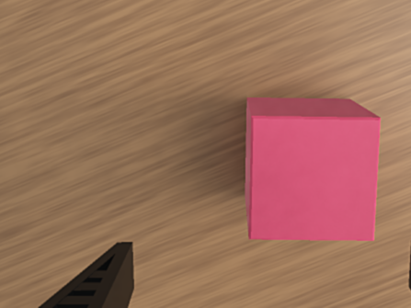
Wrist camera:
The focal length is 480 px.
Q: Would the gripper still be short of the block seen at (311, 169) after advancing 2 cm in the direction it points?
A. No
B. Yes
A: B
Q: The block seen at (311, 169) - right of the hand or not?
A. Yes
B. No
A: A
